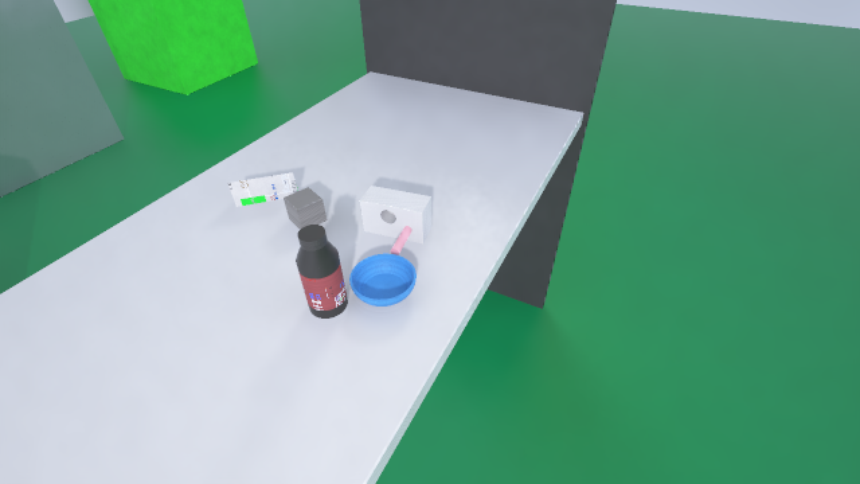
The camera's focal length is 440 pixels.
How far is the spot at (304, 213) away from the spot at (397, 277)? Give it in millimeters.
roughly 179 mm
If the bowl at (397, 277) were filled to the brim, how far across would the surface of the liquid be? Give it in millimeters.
roughly 78 mm
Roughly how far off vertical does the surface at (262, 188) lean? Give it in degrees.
roughly 0 deg
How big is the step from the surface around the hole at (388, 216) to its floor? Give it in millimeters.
roughly 22 mm
